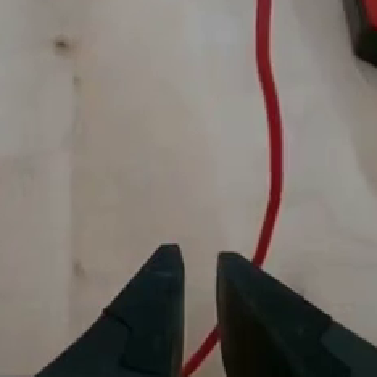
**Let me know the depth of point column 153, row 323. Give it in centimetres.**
7.2 centimetres.

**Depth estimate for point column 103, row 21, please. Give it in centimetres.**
21.3 centimetres.

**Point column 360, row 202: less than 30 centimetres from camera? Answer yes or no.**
Yes.

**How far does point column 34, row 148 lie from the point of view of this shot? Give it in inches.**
6.7 inches.

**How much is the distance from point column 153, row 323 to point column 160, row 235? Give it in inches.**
3.0 inches.

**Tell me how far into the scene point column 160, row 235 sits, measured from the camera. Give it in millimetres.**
147 millimetres.

